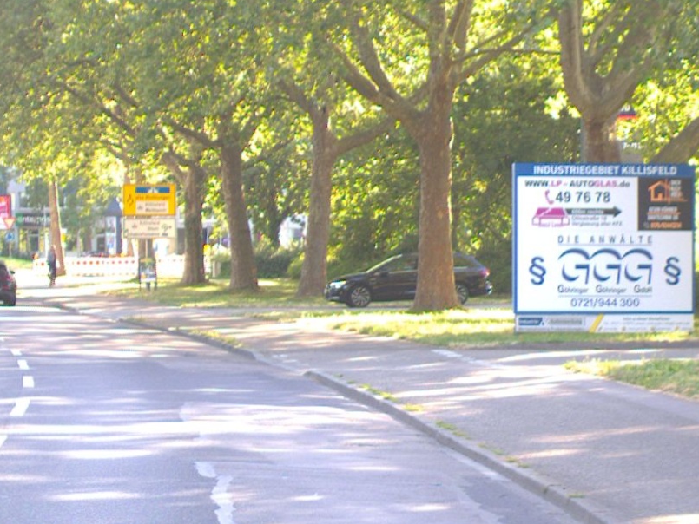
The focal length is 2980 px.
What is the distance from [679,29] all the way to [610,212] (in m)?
3.60

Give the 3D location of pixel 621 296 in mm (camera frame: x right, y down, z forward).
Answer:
(4536, 563, 49717)

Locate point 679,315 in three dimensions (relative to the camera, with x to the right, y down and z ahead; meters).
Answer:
(5.53, 0.89, 49.84)

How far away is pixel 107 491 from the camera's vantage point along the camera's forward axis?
62.9ft

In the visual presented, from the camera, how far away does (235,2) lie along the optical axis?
64050mm

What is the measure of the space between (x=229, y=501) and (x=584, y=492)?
2483 mm

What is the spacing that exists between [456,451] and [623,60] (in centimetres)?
3030

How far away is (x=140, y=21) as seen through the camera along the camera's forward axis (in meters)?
69.0

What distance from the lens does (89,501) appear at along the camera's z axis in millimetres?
18339

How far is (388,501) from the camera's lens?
18.8 m

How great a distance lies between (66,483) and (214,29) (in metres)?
44.2

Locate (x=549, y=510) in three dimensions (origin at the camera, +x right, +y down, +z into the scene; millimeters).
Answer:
(1250, 1547, 18600)

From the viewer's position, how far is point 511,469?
22.9m

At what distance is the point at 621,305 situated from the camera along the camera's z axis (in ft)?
163

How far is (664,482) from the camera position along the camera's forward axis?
20.2 metres

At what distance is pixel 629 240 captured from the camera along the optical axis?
163ft
